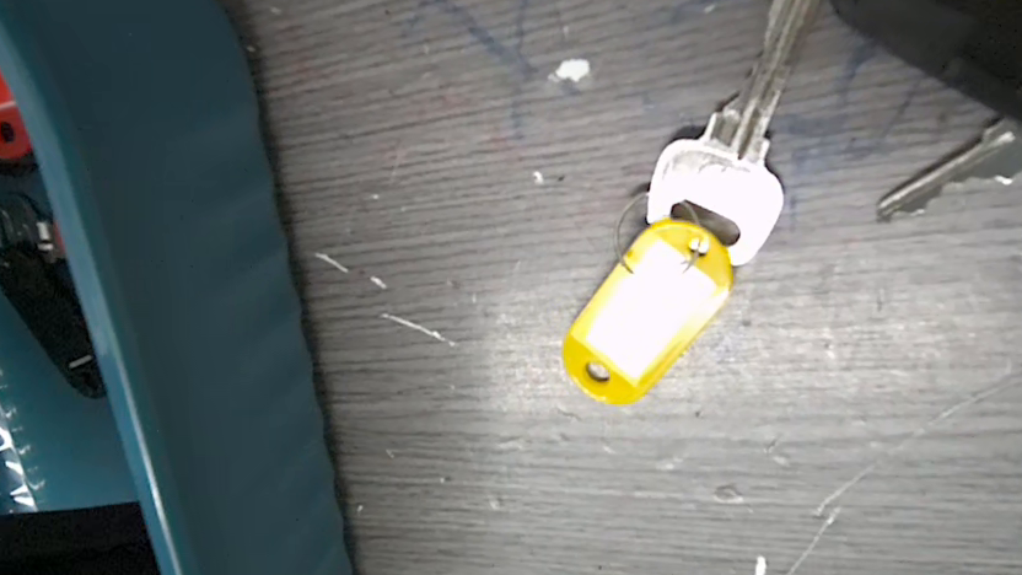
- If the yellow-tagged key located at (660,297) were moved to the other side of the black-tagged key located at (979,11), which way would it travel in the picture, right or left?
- right
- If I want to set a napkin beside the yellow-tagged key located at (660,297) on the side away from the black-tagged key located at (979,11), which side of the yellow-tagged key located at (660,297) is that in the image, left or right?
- left
